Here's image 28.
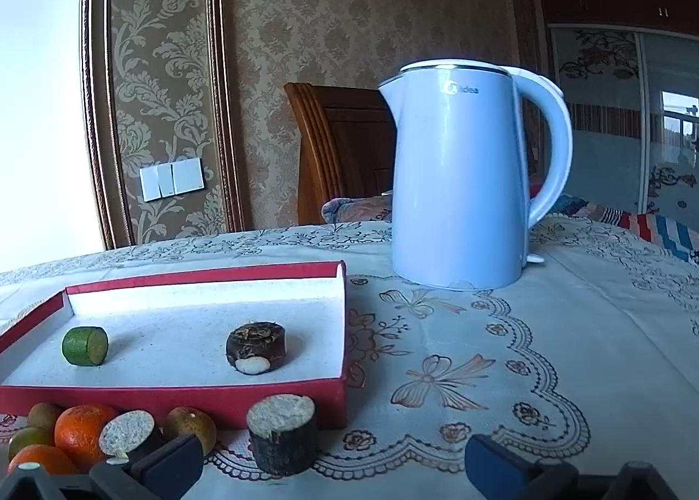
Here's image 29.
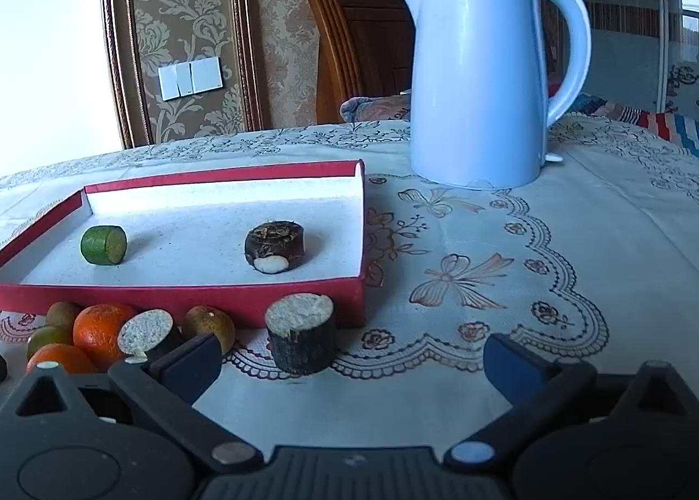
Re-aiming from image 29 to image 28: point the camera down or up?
Up.
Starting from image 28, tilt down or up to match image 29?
Down.
